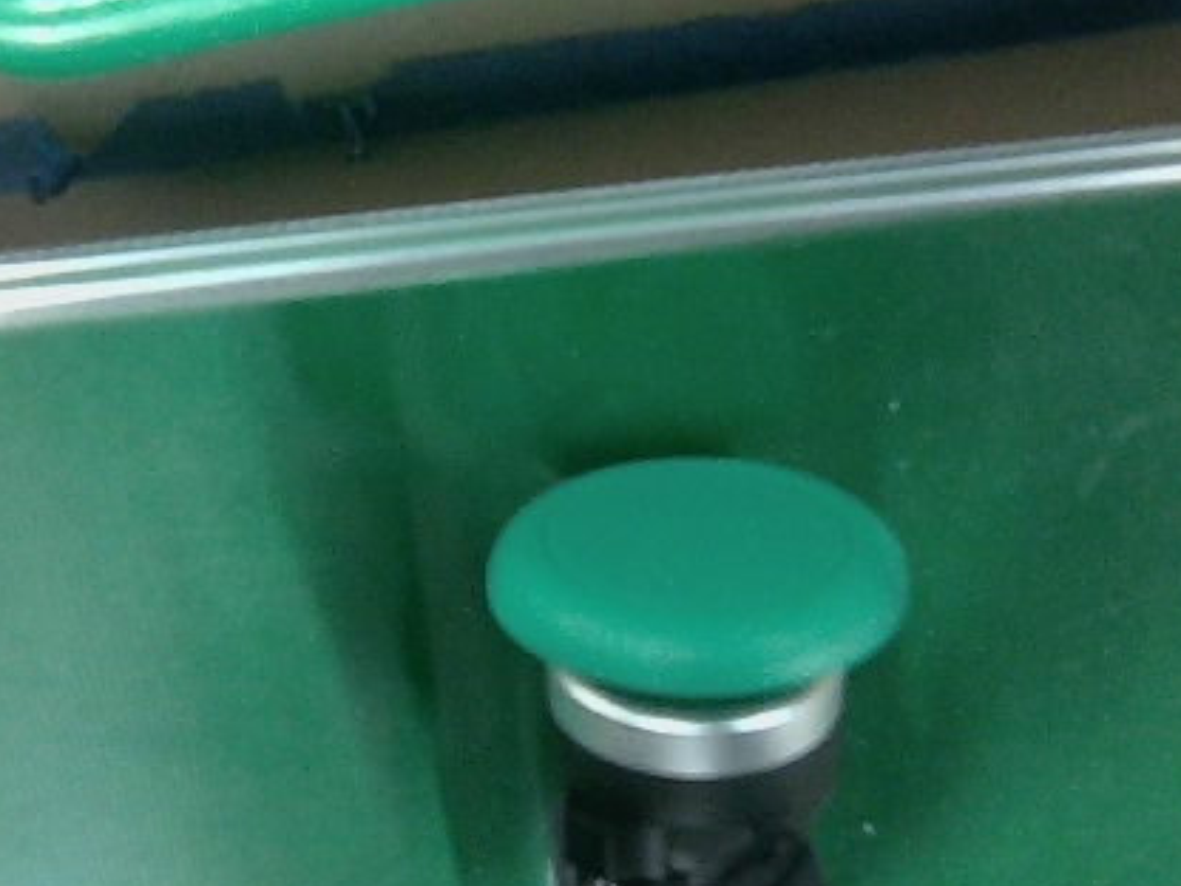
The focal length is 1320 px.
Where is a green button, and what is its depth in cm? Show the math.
Pixel: (696, 580)
Edge pixels: (489, 577), (907, 577)
Span in the image = 907 - 489 = 418 px
True span ≈ 4.1 cm
Distance from the camera = focal length · true span / span in the image = 1320 · 4.1 / 418 = 12.9 cm
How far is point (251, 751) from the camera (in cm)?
15.2
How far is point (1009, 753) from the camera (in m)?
0.160
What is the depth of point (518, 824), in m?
0.160
